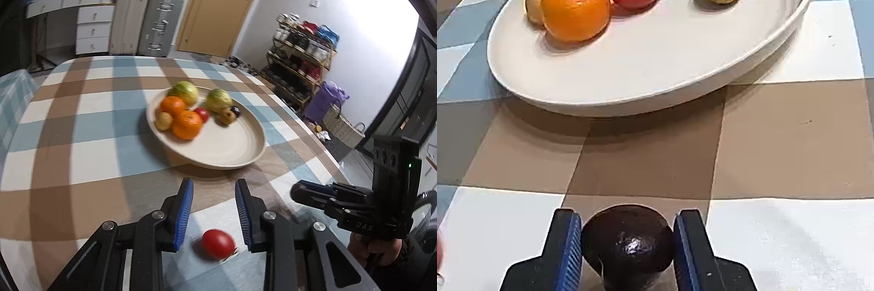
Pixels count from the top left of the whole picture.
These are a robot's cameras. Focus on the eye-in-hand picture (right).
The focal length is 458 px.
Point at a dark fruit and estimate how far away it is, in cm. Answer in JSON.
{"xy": [627, 245], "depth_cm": 11.4}
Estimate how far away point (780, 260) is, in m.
0.147
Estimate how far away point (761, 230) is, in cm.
15.8
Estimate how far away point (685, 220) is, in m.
0.114
